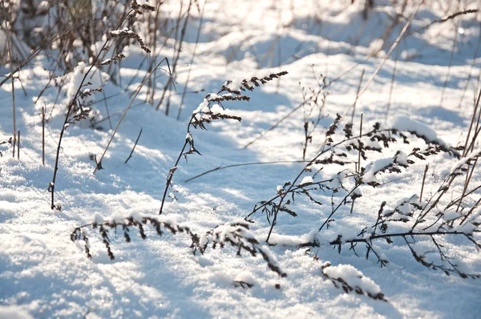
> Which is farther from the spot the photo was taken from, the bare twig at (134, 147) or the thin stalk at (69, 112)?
the bare twig
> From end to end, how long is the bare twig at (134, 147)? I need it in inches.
3.8 inches
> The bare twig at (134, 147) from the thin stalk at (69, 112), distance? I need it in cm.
23.3 centimetres
